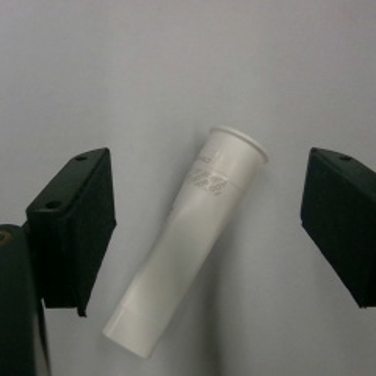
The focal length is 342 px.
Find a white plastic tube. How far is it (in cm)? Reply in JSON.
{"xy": [190, 241], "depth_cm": 12.8}
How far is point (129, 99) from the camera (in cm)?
15.4
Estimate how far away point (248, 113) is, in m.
0.156
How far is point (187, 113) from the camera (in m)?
0.155
